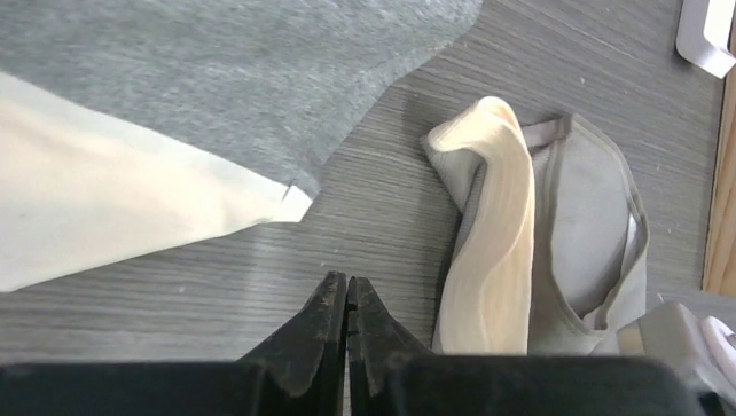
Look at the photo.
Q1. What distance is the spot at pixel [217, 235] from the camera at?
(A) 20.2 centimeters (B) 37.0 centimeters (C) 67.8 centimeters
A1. (A)

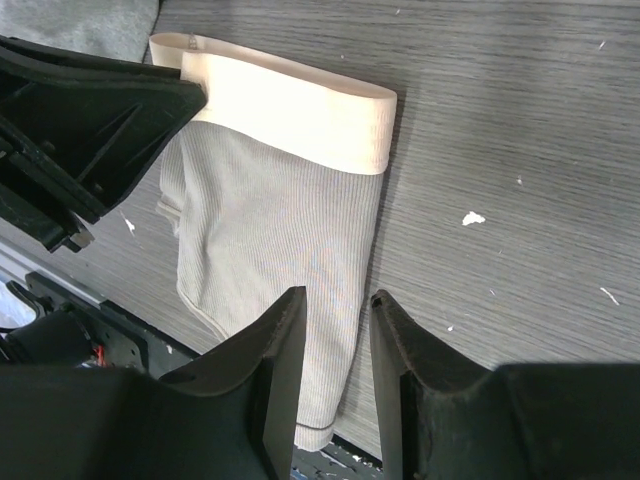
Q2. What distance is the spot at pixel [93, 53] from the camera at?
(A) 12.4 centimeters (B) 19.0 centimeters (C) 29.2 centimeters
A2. (C)

